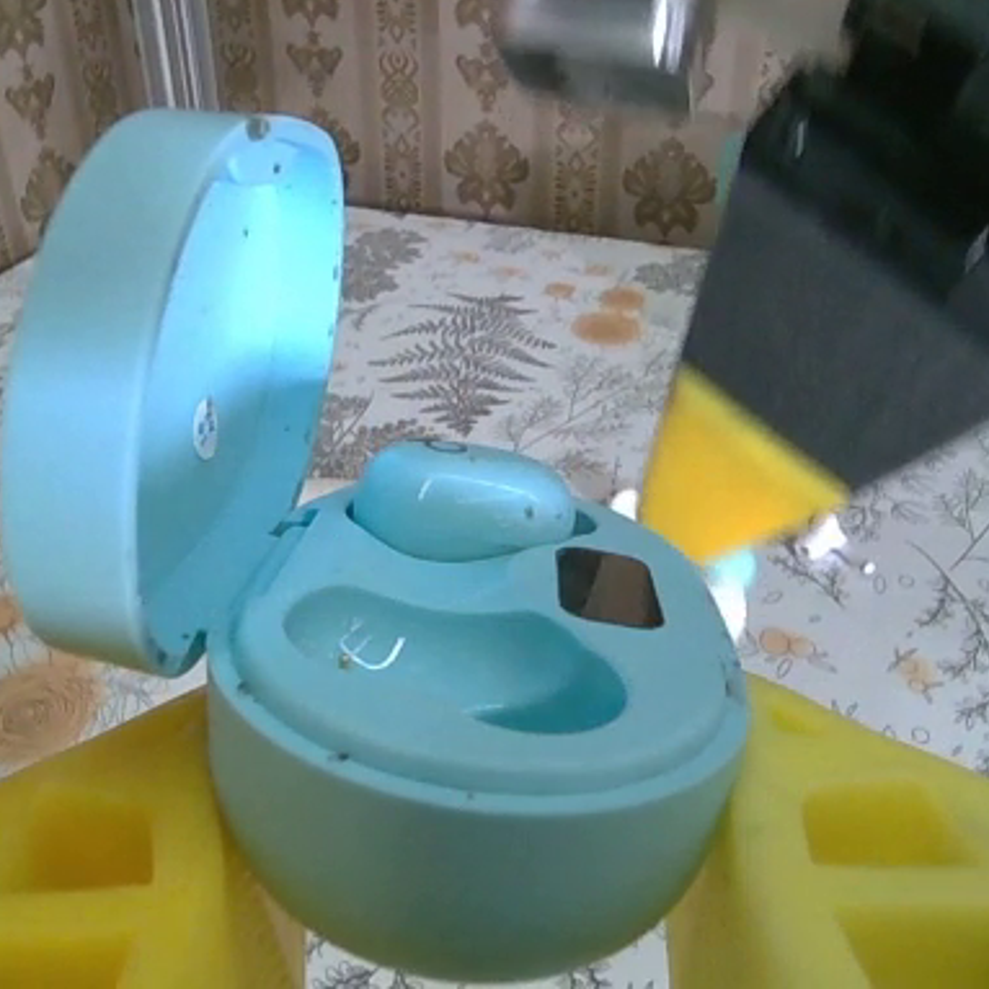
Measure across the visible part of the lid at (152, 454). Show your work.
Real span ≈ 3.6 cm
Edges: (111, 661), (220, 114)
Span in pixels = √((220 - 111)² + (661 - 114)²) = 558 px
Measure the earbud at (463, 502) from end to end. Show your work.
Real span ≈ 2.0 cm
Edges: (355, 502), (574, 502)
Span in pixels = 574 - 355 = 219 px
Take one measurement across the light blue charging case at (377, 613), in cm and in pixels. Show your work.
Real span ≈ 5.7 cm
Edges: (49, 230), (647, 928)
Span in pixels = √((647 - 49)² + (928 - 230)²) = 919 px
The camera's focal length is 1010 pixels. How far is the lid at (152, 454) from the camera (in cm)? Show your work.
Distance = focal length × real span / span in pixels = 1010 × 3.6 / 558 = 6.5 cm
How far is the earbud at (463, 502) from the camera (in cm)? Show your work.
Distance = focal length × real span / span in pixels = 1010 × 2.0 / 219 = 9.2 cm
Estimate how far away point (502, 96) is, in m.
0.745
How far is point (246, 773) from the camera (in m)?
0.062
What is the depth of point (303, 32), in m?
0.776
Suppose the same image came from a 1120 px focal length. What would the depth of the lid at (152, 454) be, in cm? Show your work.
Distance = focal length × real span / span in pixels = 1120 × 3.6 / 558 = 7.2 cm
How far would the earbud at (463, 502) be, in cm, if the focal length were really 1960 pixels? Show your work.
Distance = focal length × real span / span in pixels = 1960 × 2.0 / 219 = 17.9 cm
